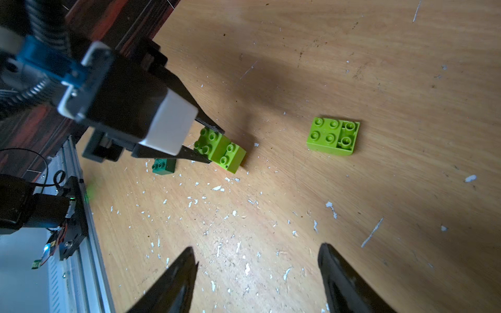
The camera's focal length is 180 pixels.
The lime green studded brick @ (333, 134): offset from the fingertips, in the hand frame (mm)?
83mm right, then 22mm up, then 116mm forward
